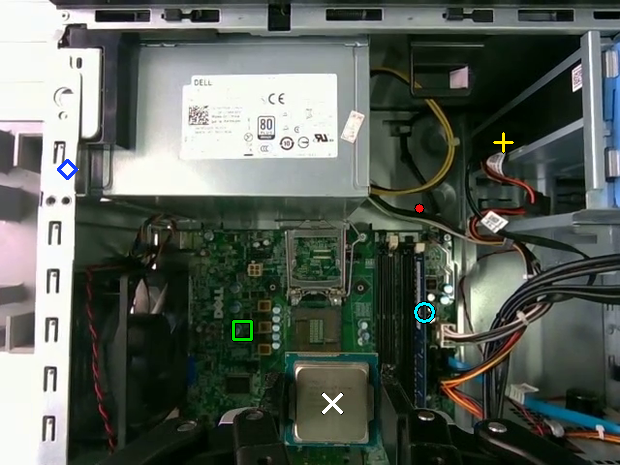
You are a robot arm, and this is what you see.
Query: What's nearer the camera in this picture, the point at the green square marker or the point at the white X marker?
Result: the point at the white X marker
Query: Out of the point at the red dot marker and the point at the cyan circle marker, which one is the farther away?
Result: the point at the red dot marker
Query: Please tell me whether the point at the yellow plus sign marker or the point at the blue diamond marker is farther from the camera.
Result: the point at the yellow plus sign marker
